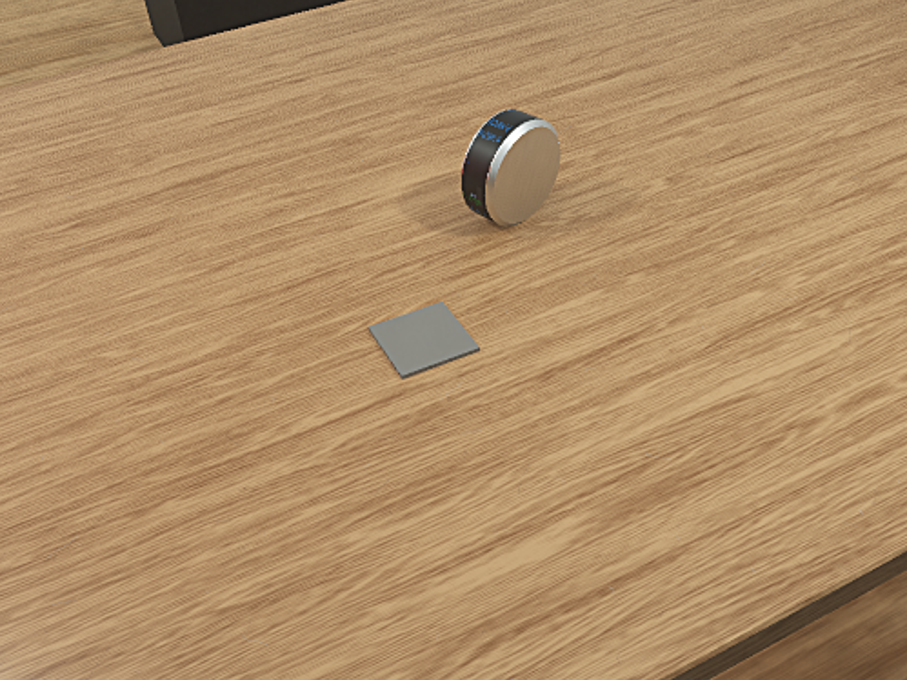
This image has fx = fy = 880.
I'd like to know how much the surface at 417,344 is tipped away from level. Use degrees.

0 degrees

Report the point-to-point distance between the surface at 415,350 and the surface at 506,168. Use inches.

6.5 inches

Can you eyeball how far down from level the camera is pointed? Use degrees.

40 degrees

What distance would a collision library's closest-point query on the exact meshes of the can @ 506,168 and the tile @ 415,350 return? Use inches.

3.5 inches

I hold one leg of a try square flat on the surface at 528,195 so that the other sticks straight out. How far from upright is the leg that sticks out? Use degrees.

90 degrees

